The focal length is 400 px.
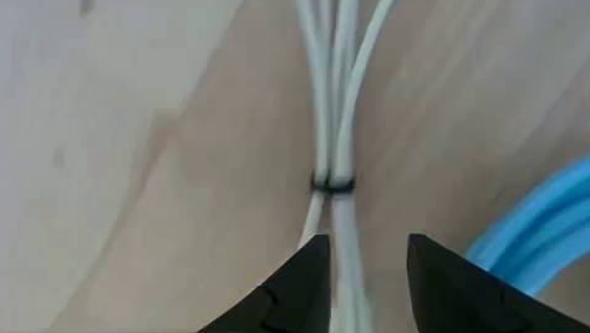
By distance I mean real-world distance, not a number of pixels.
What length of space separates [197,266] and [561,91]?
12.8 centimetres

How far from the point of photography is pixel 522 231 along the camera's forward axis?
0.109 metres

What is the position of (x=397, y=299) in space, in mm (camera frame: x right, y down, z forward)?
(35, 46, 134)

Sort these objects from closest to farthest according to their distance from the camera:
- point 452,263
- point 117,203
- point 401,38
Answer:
point 452,263 → point 401,38 → point 117,203

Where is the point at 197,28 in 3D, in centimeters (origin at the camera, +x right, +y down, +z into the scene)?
(-2.8, -4.0, 12.0)

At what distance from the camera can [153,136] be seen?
12.9cm

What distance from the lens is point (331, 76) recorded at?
0.119m

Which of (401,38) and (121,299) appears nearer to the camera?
(401,38)

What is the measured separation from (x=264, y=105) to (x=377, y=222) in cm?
5.1

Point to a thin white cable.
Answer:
(332, 136)

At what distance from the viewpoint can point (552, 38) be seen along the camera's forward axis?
111mm

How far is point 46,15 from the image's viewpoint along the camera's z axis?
0.404ft

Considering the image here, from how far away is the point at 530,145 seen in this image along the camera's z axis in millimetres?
118

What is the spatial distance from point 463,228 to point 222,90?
0.088 meters

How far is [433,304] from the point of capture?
8.2 cm

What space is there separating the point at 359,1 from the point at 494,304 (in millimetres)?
87

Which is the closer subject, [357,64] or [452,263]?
[452,263]

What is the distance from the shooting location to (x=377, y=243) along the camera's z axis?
0.427ft
